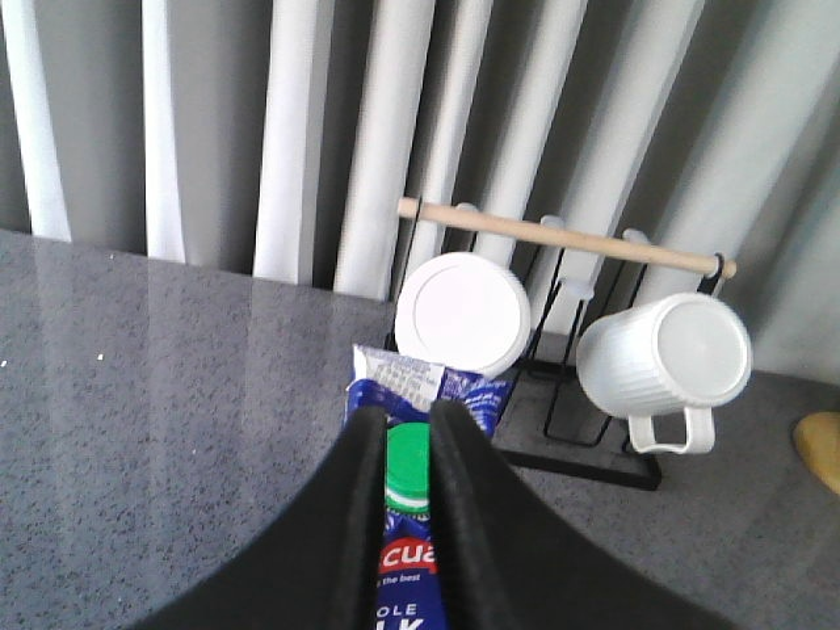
Q1. Quick check: width of the white mug?
A1. To grasp the white mug, the gripper must open about 0.111 meters.

